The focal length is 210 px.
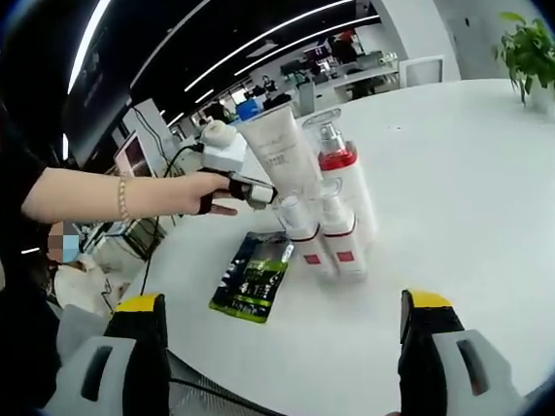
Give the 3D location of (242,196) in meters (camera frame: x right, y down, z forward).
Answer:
(-0.056, -0.018, 0.324)

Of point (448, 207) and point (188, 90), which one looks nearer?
point (448, 207)

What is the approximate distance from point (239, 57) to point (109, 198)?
5.79 meters

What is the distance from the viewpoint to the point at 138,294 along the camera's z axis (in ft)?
1.33

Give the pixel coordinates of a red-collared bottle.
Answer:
[342,175]

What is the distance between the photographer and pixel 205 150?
0.29 m

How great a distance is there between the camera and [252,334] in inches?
8.40

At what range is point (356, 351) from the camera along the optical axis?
5.76 inches

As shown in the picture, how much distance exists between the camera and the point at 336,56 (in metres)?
3.21

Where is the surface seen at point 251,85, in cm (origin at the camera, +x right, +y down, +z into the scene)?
(-73.5, -334.4, 485.9)

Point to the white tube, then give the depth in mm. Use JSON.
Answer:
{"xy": [280, 151], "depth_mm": 200}

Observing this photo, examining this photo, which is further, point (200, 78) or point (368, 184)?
point (200, 78)

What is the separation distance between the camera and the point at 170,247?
0.53 meters

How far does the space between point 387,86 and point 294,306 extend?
3.47 m

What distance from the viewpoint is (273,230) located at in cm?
36.6

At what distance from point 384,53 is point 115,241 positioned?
6.32 m

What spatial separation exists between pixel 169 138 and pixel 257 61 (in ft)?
10.17

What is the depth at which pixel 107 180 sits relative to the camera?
8.69 inches

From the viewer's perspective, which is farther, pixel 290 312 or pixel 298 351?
pixel 290 312
